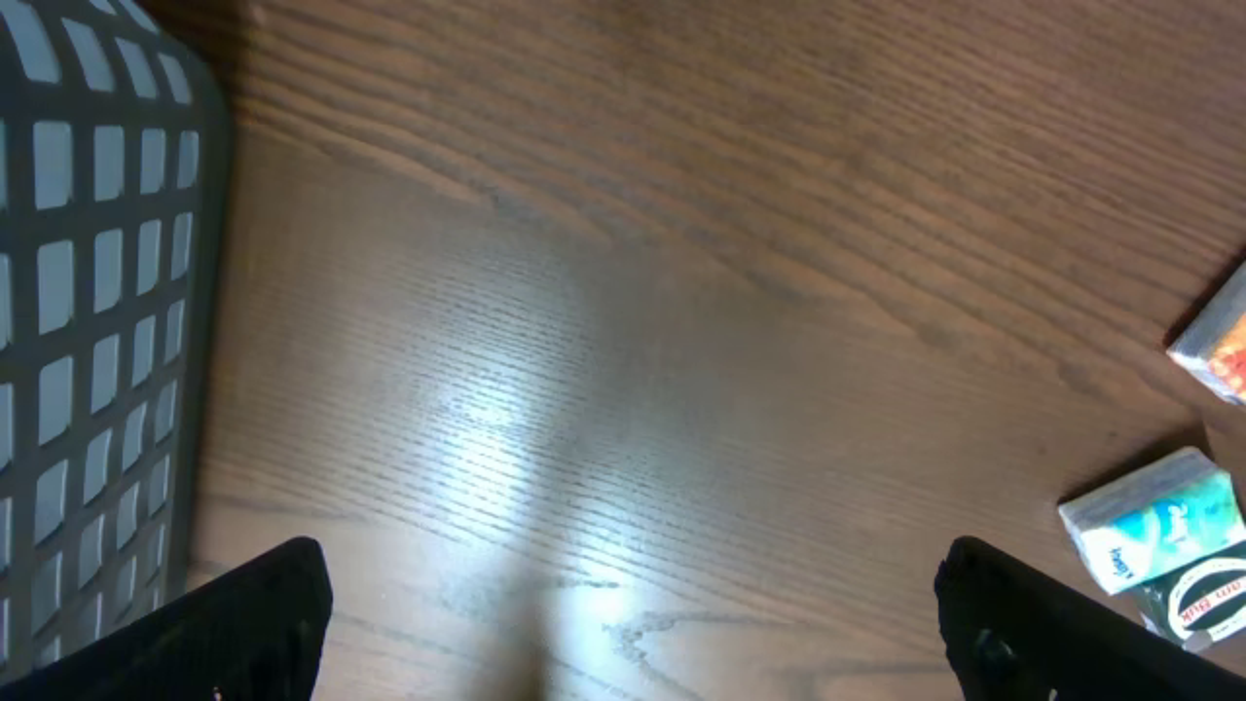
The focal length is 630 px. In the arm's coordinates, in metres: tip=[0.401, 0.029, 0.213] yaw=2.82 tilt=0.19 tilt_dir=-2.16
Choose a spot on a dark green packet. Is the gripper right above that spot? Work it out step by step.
Dark green packet: pixel (1192, 602)
Spot straight below the gripper: (601, 301)
Offset right in the picture ≈ 0.326 m
Offset up in the picture ≈ -0.165 m
Picture right, in the arm's axes = (cos(yaw), sin(yaw)) = (cos(2.82), sin(2.82)) = (-0.949, 0.316)
Picture up, in the arm's axes = (-sin(yaw), cos(yaw)) = (-0.316, -0.949)
Move = offset right × picture right + offset up × picture up = 0.326 × (-0.949, 0.316) + (-0.165) × (-0.316, -0.949) = (-0.257, 0.260) m
New position = tip + move = (0.401, 0.029) + (-0.257, 0.260) = (0.144, 0.289) m
Length of the move = √((-0.257)² + 0.260²) = 0.366 m
Lined up (within 0.02 m)? 0.366 ≥ 0.02, so no
